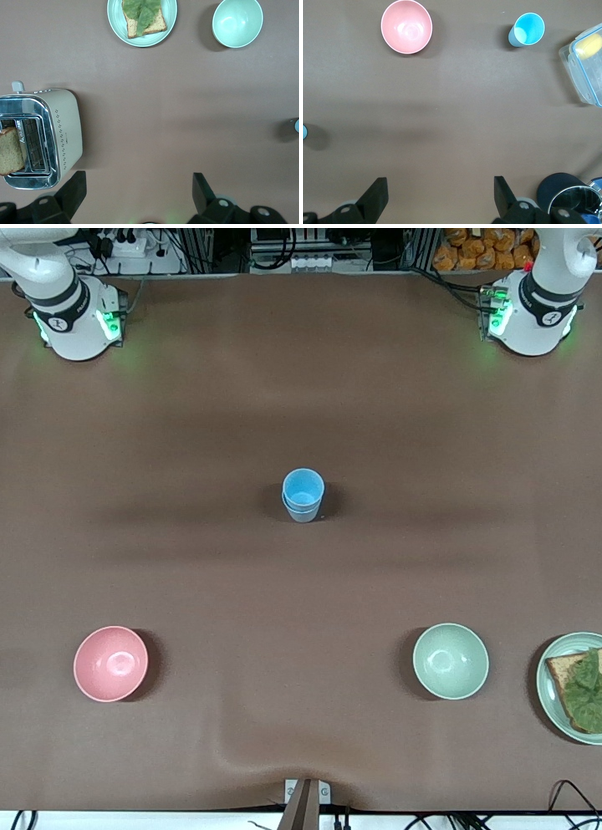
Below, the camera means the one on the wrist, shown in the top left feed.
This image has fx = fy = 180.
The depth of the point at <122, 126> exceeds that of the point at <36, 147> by 15 cm.
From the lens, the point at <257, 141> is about 62 cm away.
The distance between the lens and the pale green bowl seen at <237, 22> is 52 cm.
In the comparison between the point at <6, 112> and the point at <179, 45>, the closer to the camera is the point at <6, 112>.
